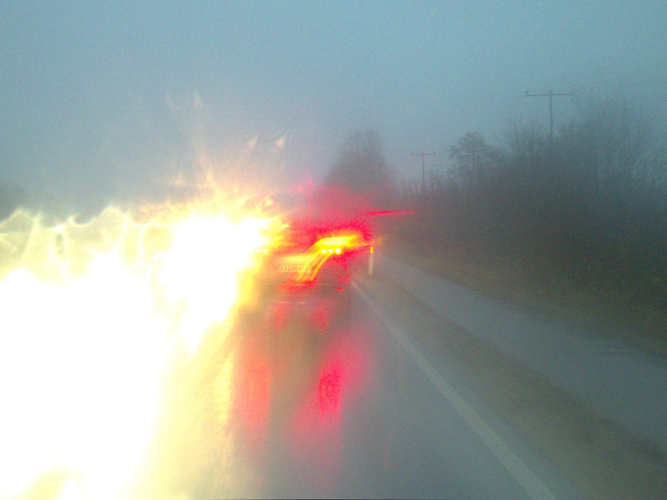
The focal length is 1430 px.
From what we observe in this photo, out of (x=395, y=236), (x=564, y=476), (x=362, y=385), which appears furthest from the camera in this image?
(x=395, y=236)

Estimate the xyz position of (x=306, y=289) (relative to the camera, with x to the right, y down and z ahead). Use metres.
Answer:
(-0.40, 0.58, 21.01)

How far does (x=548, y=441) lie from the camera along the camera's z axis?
10817mm

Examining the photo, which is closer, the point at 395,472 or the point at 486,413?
the point at 395,472

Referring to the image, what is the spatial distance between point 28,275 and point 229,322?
5.51 meters

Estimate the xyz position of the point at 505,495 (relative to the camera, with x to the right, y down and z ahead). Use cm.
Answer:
(99, 141, 828)

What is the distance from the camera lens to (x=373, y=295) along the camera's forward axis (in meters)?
21.2

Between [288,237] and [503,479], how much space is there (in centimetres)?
1275

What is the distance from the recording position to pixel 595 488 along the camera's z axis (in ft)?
29.2

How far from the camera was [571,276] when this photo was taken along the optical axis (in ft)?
115

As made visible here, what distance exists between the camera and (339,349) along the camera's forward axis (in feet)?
69.2

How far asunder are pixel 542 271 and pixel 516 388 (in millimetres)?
21955

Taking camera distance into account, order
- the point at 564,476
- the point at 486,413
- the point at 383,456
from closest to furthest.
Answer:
1. the point at 564,476
2. the point at 383,456
3. the point at 486,413

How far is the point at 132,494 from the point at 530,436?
4.10 meters

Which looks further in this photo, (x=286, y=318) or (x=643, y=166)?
(x=643, y=166)

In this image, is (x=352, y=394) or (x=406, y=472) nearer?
(x=406, y=472)

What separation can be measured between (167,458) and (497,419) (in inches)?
107

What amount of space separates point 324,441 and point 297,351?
4.55ft

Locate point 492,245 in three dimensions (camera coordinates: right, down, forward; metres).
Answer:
(5.93, -0.18, 53.38)

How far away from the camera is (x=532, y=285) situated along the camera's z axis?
37.2 metres

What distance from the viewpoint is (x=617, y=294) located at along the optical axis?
90.2ft

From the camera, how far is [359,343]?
69.5 ft

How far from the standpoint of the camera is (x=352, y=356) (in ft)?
69.5
